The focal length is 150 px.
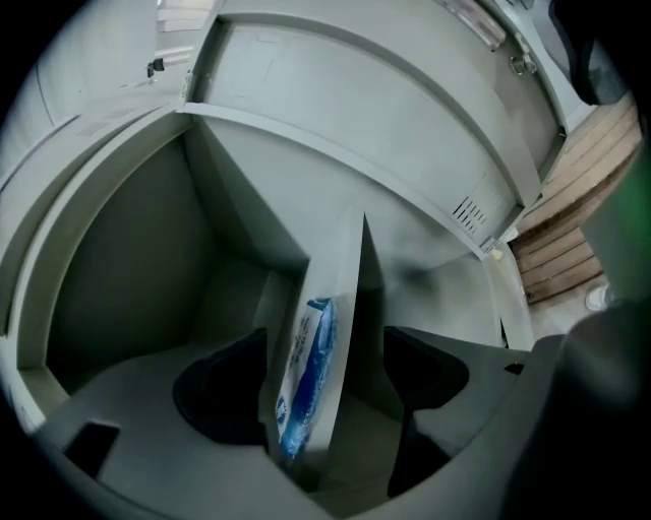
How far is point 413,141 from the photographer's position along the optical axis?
108 millimetres

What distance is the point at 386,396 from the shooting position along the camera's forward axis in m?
0.240

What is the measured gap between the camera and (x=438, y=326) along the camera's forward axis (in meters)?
0.214

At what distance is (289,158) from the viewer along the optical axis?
141 mm

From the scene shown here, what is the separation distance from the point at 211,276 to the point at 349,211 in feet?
1.344

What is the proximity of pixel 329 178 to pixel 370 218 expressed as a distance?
77 millimetres

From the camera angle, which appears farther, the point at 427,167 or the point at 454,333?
the point at 454,333

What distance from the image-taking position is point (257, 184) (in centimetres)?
18.0

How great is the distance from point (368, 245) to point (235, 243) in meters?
0.317

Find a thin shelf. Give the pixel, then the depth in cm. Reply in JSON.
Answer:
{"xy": [345, 295], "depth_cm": 12.3}

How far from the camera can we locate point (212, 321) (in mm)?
337

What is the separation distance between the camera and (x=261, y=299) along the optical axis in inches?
16.16

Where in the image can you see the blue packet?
(305, 376)

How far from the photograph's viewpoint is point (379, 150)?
4.68 inches

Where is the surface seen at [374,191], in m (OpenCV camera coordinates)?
(0.053, -0.074, 0.156)

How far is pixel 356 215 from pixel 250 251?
1.021 ft

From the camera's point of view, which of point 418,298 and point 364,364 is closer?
point 418,298

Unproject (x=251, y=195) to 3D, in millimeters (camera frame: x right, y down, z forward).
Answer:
(-108, -92, 200)

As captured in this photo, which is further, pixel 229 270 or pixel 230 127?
pixel 229 270
